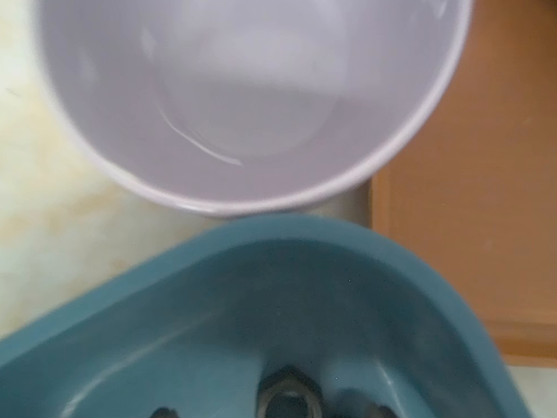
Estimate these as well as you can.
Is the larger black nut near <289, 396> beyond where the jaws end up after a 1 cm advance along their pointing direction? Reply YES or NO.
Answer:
YES
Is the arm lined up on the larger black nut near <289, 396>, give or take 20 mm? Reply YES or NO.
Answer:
NO
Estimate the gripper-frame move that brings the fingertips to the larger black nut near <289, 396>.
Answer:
0.5 cm right; 3.4 cm down; 3.1 cm forward
